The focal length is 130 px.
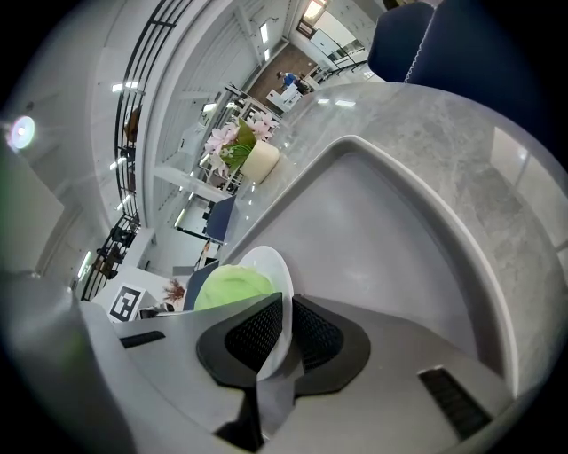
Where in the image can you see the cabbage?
[232, 286]

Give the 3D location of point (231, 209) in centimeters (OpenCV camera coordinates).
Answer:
(-31.4, -12.3, 74.8)

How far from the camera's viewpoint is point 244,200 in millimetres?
512

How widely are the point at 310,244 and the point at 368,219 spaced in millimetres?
61

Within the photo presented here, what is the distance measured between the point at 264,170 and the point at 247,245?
23.2 centimetres

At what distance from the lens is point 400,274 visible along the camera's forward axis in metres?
0.067

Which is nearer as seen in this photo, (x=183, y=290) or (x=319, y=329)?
(x=319, y=329)

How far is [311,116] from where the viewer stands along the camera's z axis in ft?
1.004

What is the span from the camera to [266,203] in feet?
0.973

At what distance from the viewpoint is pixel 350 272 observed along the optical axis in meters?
0.094

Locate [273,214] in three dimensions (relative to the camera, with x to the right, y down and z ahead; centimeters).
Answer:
(-1.7, -2.5, 19.9)

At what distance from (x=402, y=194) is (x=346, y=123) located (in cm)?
17.2

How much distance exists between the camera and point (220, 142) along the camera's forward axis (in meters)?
0.279

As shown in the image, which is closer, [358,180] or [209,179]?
[358,180]

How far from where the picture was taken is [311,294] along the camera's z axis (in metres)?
0.113

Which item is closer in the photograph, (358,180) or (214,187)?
(358,180)

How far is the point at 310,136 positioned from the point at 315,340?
13.19 inches

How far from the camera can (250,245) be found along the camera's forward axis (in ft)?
0.817

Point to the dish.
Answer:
[267, 267]
